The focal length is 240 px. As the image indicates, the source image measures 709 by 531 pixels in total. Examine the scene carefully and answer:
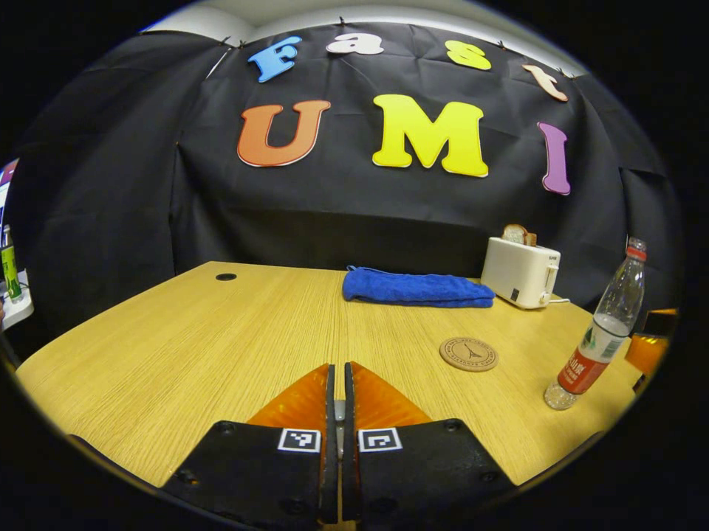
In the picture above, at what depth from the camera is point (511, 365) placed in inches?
9.48

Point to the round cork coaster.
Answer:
(468, 354)

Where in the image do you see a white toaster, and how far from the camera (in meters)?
(521,273), 0.417 meters

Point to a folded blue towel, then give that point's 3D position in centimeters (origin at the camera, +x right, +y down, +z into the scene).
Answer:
[418,287], at (13.5, 5.3, 48.3)

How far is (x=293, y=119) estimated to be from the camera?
0.584m

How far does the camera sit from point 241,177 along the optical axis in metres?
0.611

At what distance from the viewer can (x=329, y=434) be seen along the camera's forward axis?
74mm

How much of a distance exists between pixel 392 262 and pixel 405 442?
591 millimetres

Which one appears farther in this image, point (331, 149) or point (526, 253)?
point (331, 149)

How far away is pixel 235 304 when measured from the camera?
383 mm

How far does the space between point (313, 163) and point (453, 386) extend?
0.650m

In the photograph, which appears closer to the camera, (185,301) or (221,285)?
(185,301)

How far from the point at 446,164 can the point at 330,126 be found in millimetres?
354

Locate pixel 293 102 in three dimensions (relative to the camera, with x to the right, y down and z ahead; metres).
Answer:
(-0.187, -0.604, 0.577)

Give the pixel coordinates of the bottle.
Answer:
(599, 332)

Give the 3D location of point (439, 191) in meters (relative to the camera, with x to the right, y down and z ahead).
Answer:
(0.233, -0.228, 0.584)

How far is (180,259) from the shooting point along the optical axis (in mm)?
664

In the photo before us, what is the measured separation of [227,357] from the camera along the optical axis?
23.3 centimetres

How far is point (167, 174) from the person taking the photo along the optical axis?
56.4 centimetres

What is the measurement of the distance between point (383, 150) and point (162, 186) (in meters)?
0.728

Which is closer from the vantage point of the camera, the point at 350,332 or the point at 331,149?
the point at 350,332
